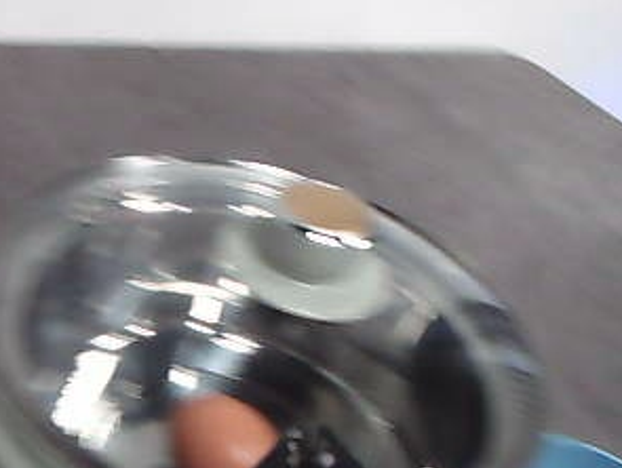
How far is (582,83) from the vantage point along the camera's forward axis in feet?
4.506

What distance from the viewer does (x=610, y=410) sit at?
25.45 inches

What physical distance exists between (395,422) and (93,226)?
0.180 metres

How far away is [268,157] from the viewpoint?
803 mm

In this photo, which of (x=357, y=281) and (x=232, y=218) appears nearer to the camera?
(x=357, y=281)

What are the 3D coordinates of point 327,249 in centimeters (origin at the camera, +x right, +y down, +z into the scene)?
(0.6, 0.6, 35.7)

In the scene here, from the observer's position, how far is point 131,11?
0.906 m

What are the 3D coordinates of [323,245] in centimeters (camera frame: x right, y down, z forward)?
(0.5, 0.4, 35.7)

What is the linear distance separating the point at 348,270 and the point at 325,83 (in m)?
0.623

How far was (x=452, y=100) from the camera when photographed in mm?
1027

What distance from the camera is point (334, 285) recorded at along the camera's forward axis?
0.367 metres

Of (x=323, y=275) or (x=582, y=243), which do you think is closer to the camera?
(x=323, y=275)

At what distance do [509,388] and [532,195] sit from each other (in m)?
0.496

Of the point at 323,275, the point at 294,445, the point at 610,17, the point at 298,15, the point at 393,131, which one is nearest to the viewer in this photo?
the point at 294,445

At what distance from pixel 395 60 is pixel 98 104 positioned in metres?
0.401

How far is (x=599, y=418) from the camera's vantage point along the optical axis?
0.637 meters

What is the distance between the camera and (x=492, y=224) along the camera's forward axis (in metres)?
0.816

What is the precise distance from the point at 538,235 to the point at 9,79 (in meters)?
0.462

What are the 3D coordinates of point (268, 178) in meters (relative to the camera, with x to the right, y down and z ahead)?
(-0.021, -0.028, 0.481)

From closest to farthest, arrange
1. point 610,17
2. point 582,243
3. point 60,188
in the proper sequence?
point 60,188
point 582,243
point 610,17

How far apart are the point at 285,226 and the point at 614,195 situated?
65.9 centimetres

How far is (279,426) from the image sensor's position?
18.52 inches

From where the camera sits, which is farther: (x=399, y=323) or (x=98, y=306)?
(x=399, y=323)
